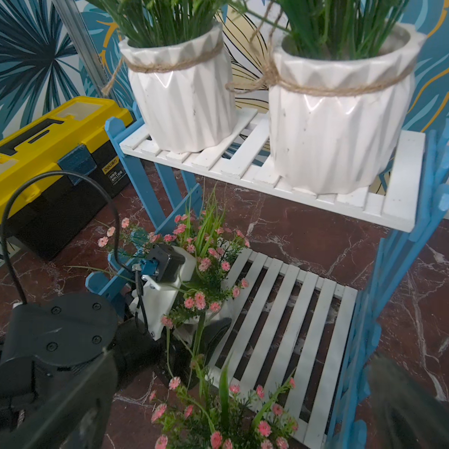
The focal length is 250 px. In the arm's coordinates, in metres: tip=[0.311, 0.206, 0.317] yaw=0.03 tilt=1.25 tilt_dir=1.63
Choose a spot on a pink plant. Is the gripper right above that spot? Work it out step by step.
Pink plant: pixel (264, 429)
Spot straight below the gripper: (260, 436)
Error right in the image ≈ 0.003 m
Error up in the image ≈ 0.004 m
Image right, in the arm's axes = (cos(yaw), sin(yaw)) = (cos(0.03), sin(0.03)) = (1.000, 0.030)
Image up, in the arm's axes = (-sin(yaw), cos(yaw)) = (-0.030, 1.000)
Move = error right · image right + error up · image up = 0.003 · (1.000, 0.030) + 0.004 · (-0.030, 1.000) = (0.003, 0.004) m
Target = tip + move = (0.311, 0.206) + (0.003, 0.004) = (0.314, 0.210) m
Length of the move = √(0.003² + 0.004²) = 0.005 m
Lined up (within 0.02 m)? 0.005 < 0.02, so yes
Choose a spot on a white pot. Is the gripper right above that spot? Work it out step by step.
White pot: pixel (187, 106)
Spot straight below the gripper: (260, 436)
Error right in the image ≈ -0.043 m
Error up in the image ≈ 0.174 m
Image right, in the arm's axes = (cos(yaw), sin(yaw)) = (cos(0.03), sin(0.03)) = (1.000, 0.030)
Image up, in the arm's axes = (-sin(yaw), cos(yaw)) = (-0.030, 1.000)
Move = error right · image right + error up · image up = -0.043 · (1.000, 0.030) + 0.174 · (-0.030, 1.000) = (-0.048, 0.173) m
Target = tip + move = (0.311, 0.206) + (-0.048, 0.173) = (0.263, 0.379) m
Length of the move = √((-0.048)² + 0.173²) = 0.180 m
Lined up (within 0.02 m)? 0.180 ≥ 0.02, so no
